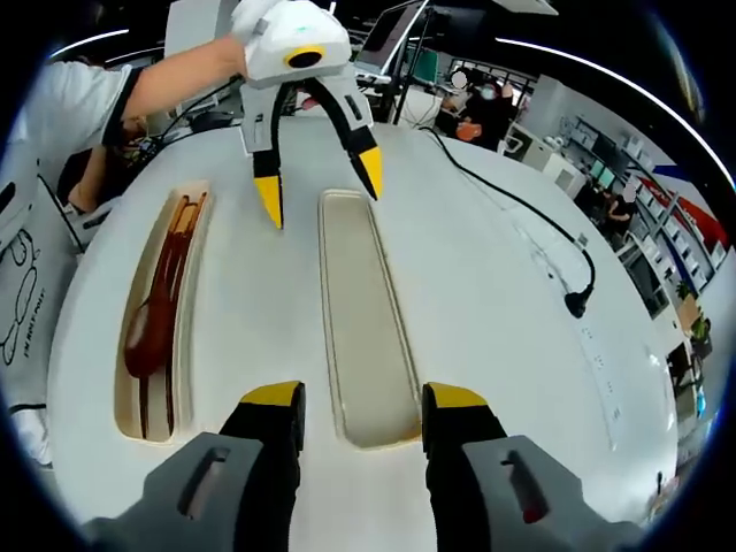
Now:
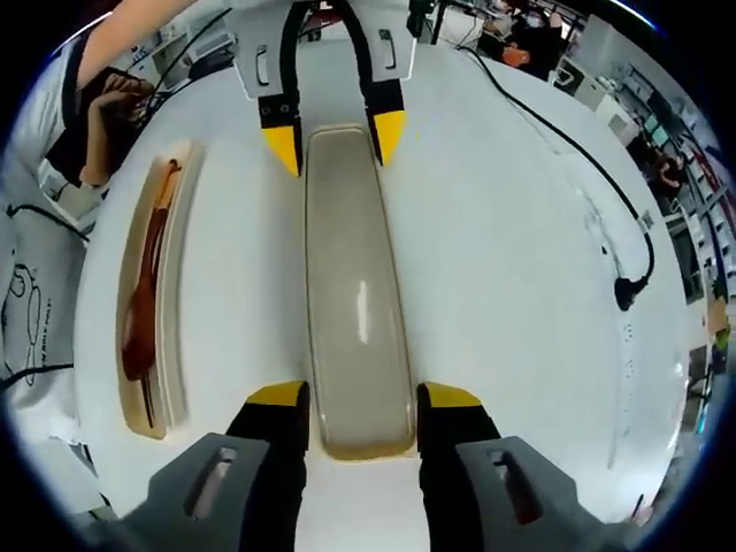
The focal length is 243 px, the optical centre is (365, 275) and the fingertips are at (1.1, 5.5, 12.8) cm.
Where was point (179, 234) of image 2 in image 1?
[197, 256]
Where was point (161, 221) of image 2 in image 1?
[178, 243]
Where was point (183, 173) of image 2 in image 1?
[203, 206]
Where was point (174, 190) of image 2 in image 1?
[194, 219]
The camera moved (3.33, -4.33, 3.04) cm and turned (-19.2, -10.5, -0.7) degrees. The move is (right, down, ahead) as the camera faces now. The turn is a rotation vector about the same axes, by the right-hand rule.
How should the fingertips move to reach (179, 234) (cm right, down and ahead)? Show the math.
In image 1: (197, 256)
Lens distortion: too large to triangulate
Depth ≈ 14.2 cm
Right of the camera ≈ -13.9 cm
Down from the camera ≈ -3.1 cm
From the fingertips = (right, down, depth) − fingertips = (-13.9, -3.1, 14.2) − (1.1, 5.5, 12.8) = (-15.0, -8.6, 1.4) cm
Between the fingers? no
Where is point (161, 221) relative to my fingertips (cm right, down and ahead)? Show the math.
In image 1: (178, 243)
Lens distortion: too large to triangulate
Depth ≈ 13.7 cm
Right of the camera ≈ -15.9 cm
Down from the camera ≈ -4.2 cm
From the fingertips = (right, down, depth) − fingertips = (-15.9, -4.2, 13.7) − (1.1, 5.5, 12.8) = (-17.0, -9.7, 0.9) cm
Between the fingers? no
